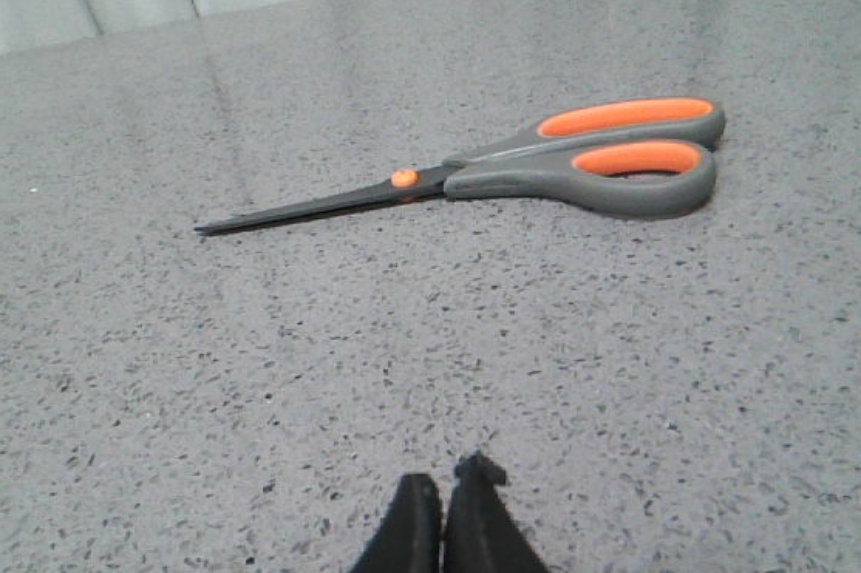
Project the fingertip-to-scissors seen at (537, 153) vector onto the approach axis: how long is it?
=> The approach depth from the fingertips to the scissors seen at (537, 153) is about 7.7 inches.
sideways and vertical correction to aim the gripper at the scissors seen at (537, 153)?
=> The gripper is lined up with the scissors seen at (537, 153) once it moves 1.5 inches to the right and 1.0 inches up.
